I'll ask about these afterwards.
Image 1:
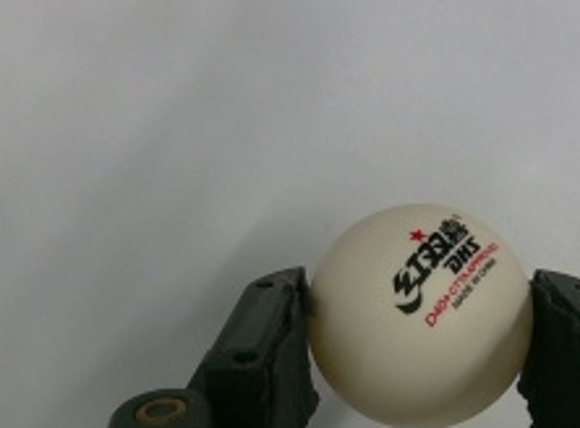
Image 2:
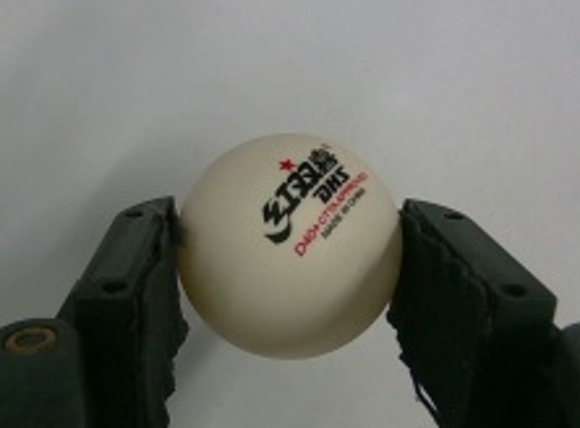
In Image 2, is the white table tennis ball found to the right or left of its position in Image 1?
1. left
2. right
1
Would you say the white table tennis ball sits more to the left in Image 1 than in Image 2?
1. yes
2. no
2
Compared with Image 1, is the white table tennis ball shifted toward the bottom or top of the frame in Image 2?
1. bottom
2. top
2
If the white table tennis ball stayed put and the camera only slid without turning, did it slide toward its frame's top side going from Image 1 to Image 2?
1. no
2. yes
1
